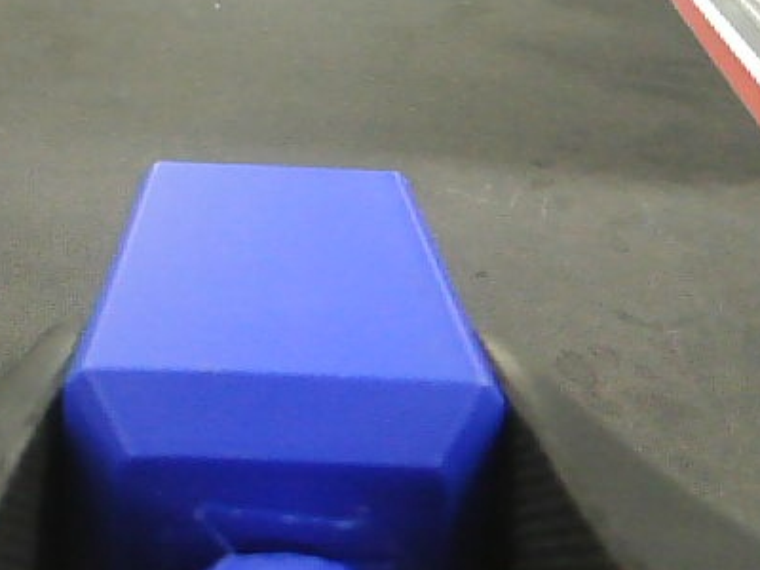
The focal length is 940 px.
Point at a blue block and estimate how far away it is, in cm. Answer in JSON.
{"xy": [280, 392], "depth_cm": 9.4}
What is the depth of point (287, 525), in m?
0.089
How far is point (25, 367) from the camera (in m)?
0.107
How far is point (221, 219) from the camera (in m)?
0.134
